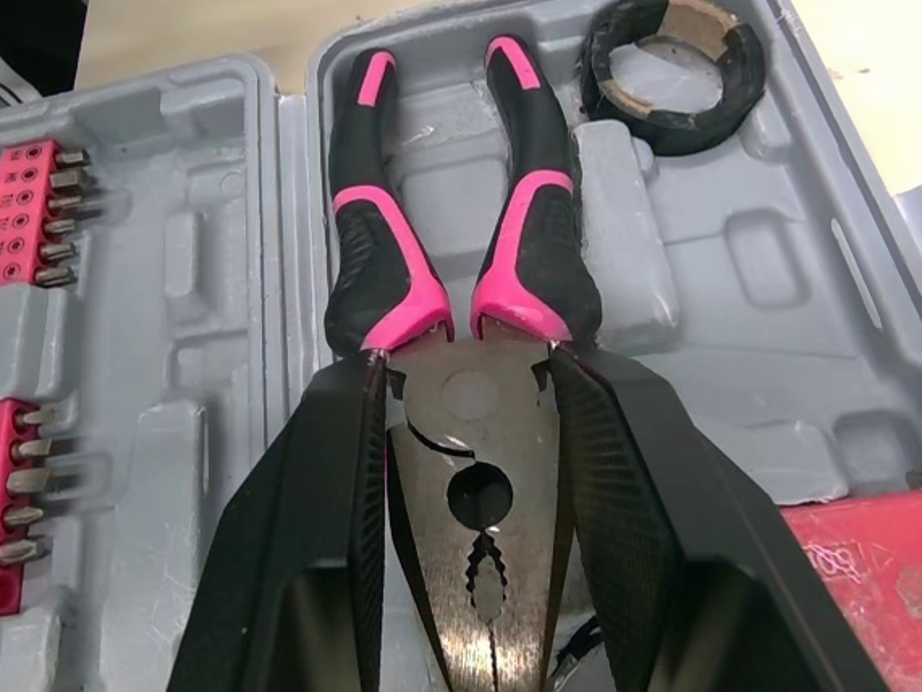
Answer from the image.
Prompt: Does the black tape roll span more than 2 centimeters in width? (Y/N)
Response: Y

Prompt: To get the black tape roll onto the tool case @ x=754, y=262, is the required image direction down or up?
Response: down

